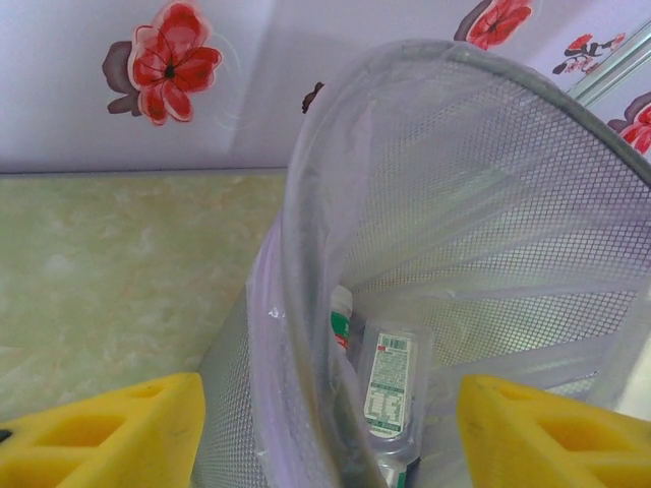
### What depth would a depth sensor at the camera report for the bottle @ column 392, row 390, in inches?
12.2

### What depth would a depth sensor at the camera report for pixel column 632, row 358, in inches?
9.2

### What depth would a depth sensor at the camera report for pixel column 154, row 342, in inches?
12.8

### What depth would a depth sensor at the camera report for pixel column 588, row 410, in inches?
2.8

### What depth would a depth sensor at the camera report for pixel column 383, row 35, in inches?
14.9

### What depth would a depth sensor at the camera report for pixel column 416, row 239, in inches?
12.0

### Say how far pixel column 416, row 239 is from the bottle @ column 392, row 390. (in inches)
4.7

### Need depth of pixel column 312, row 189 from the camera. (in inches)
3.9

